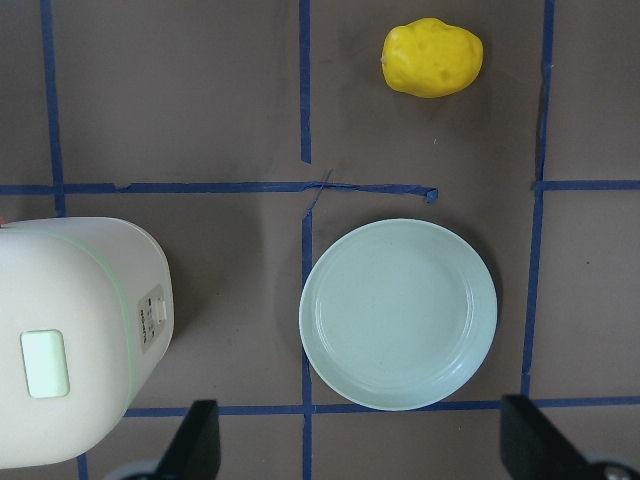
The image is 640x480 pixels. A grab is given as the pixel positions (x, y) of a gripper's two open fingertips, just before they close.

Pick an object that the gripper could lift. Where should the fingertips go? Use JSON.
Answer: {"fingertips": [[415, 107], [441, 15]]}

